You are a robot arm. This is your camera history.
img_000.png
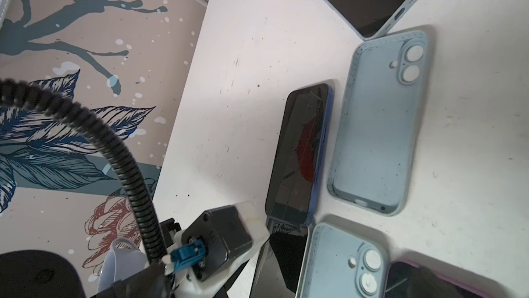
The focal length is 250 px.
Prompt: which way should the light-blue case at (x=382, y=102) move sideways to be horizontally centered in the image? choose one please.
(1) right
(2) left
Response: 2

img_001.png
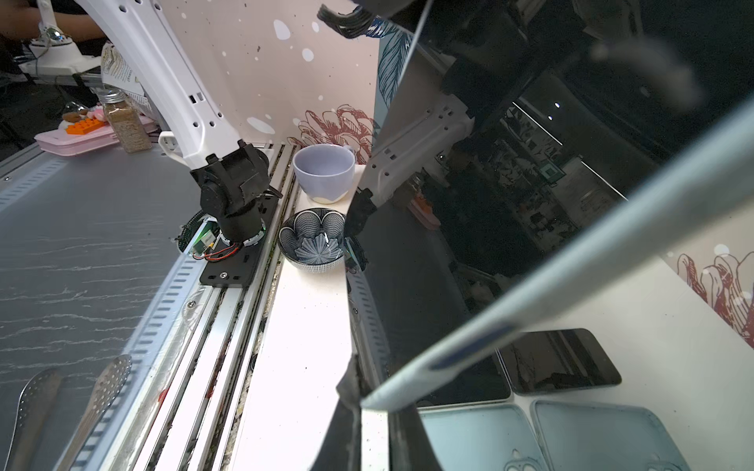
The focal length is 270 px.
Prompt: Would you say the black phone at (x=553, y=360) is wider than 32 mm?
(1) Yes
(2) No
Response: 1

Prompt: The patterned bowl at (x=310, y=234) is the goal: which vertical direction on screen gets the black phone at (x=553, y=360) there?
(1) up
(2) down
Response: 1

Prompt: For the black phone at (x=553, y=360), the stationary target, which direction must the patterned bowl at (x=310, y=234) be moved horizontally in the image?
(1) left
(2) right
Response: 2

